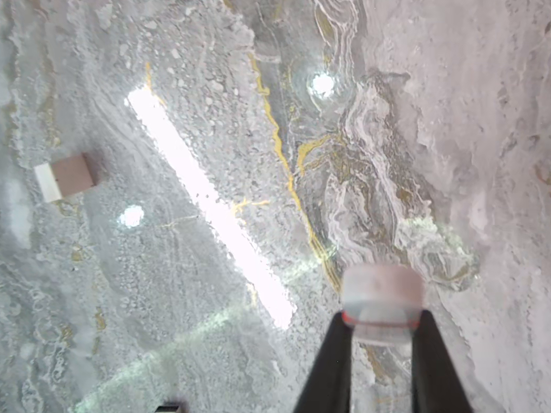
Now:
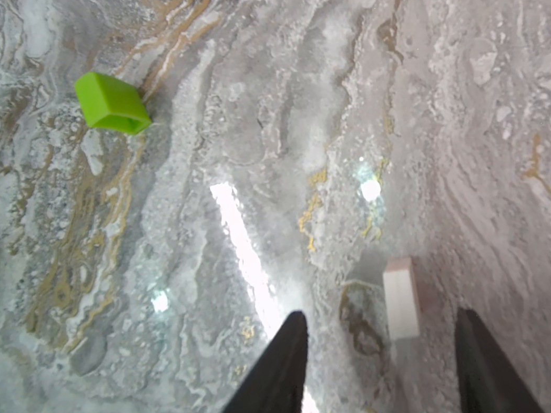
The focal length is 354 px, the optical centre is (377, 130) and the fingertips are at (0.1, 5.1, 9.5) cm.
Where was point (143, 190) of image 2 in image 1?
out of view
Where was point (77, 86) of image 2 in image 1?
out of view
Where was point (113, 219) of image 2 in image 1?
out of view
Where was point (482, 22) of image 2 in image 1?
out of view
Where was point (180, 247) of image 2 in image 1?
out of view
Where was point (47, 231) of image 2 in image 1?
out of view
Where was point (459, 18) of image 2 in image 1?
out of view
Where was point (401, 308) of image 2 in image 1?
[47, 184]
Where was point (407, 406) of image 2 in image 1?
[98, 239]
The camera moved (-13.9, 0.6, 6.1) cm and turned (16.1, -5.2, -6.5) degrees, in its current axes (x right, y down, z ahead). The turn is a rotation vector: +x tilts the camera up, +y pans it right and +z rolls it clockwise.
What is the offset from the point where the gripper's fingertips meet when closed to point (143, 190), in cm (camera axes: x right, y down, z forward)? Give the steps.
In image 1: out of view, so can't triangulate
Depth ≈ 12.6 cm
Right of the camera ≈ -8.4 cm
Down from the camera ≈ 2.0 cm
From the fingertips = (right, down, depth) - fingertips = (-8.4, 2.0, 12.6) - (0.1, 5.1, 9.5) = (-8.5, -3.1, 3.1) cm
Is that point where the fingertips would close? no
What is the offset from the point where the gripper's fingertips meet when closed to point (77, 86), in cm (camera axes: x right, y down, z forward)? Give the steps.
In image 1: out of view, so can't triangulate
Depth ≈ 11.5 cm
Right of the camera = (x - centre x) × depth / focal length = (77 - 377) × 11.5 / 354 = -9.7 cm
Down from the camera = (y - centre y) × depth / focal length = (86 - 130) × 11.5 / 354 = -1.4 cm
From the fingertips = (right, down, depth) - fingertips = (-9.7, -1.4, 11.5) - (0.1, 5.1, 9.5) = (-9.8, -6.5, 2.0) cm
Is that point where the fingertips would close? no
